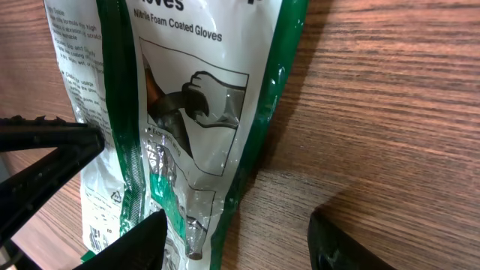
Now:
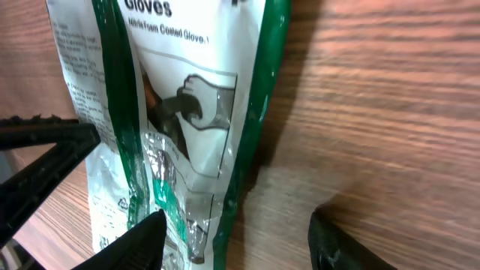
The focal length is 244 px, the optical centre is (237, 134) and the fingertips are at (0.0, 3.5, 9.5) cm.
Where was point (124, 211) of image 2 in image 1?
[118, 204]
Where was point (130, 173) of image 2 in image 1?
[126, 167]
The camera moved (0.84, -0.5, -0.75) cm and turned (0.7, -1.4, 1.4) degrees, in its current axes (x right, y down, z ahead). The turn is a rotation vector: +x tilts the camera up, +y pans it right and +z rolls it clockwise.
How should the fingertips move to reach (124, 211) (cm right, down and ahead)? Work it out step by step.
In image 1: (118, 204)
Lens distortion: small
Without the rotation = (118, 204) rotated by (-0.7, 1.4, -1.4) degrees = (127, 209)
Parallax in x = 127 − 124 = 3 px, too small to triangulate
Depth by eye ≈ 15.5 cm
Right of the camera = (x − centre x) × depth / focal length = (124 − 237) × 15.5 / 244 = -7.2 cm
Down from the camera = (y − centre y) × depth / focal length = (211 − 134) × 15.5 / 244 = 4.9 cm
Offset = (right, down, depth) − fingertips = (-7.2, 4.9, 15.5) − (0.0, 3.5, 9.5) = (-7.2, 1.4, 6.0) cm
Between the fingers? no
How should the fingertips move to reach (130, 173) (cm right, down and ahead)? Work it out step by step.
In image 1: (126, 167)
Lens distortion: small, but the shift is too small to rely on once the turn is undone
Depth by eye ≈ 13.6 cm
Right of the camera = (x − centre x) × depth / focal length = (130 − 237) × 13.6 / 244 = -6.0 cm
Down from the camera = (y − centre y) × depth / focal length = (173 − 134) × 13.6 / 244 = 2.2 cm
Offset = (right, down, depth) − fingertips = (-6.0, 2.2, 13.6) − (0.0, 3.5, 9.5) = (-6.0, -1.3, 4.1) cm
Between the fingers? no
